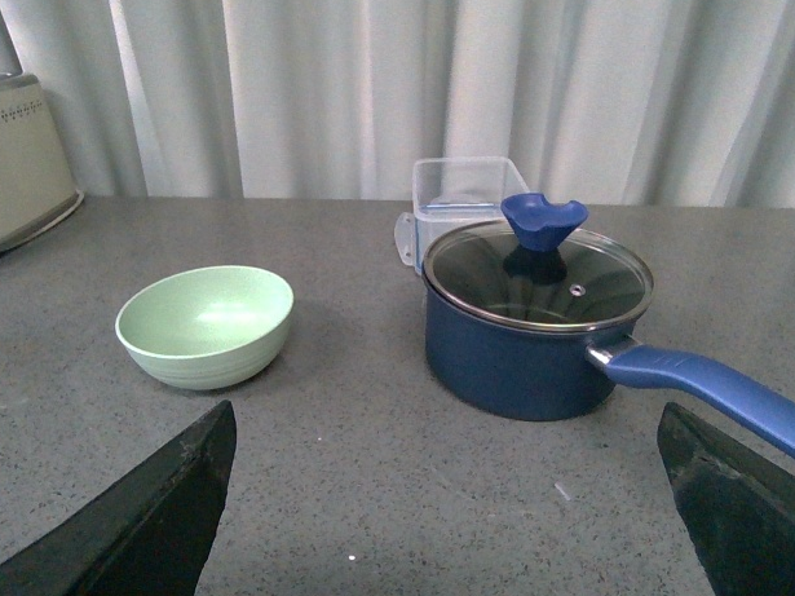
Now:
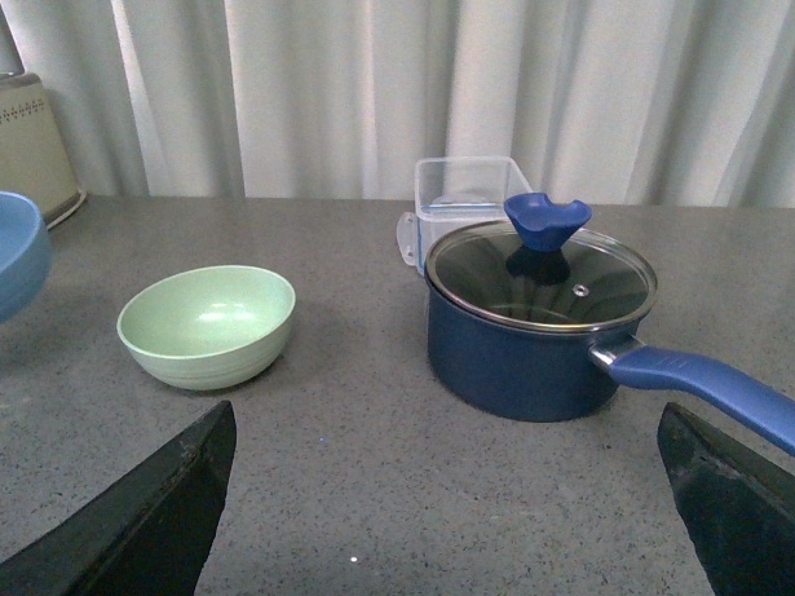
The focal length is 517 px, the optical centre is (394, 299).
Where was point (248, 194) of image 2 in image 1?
[247, 195]
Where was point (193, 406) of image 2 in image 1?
[191, 406]
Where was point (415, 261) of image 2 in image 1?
[413, 261]
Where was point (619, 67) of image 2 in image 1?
[616, 68]
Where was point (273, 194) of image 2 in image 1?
[271, 194]
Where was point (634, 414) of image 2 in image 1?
[630, 413]
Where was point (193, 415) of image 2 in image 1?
[192, 415]
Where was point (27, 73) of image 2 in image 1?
[25, 73]
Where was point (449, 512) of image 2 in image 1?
[446, 511]
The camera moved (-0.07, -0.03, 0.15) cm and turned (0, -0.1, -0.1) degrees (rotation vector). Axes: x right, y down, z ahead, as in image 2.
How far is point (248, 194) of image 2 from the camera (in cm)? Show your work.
In image 1: (247, 195)
Lens distortion: small
With the camera's turn undone = (247, 195) rotated by (0, 0.1, 0.1) degrees = (248, 195)
Disparity in y = 195 - 194 = 1 px, too small to triangulate
Depth by eye ≈ 77.0 cm
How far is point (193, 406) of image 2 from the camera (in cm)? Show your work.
In image 1: (191, 406)
Lens distortion: small
With the camera's turn undone = (191, 406) rotated by (0, 0.1, 0.1) degrees = (192, 406)
Disparity in x = 192 - 193 = -1 px, too small to triangulate
Depth by eye ≈ 37.6 cm
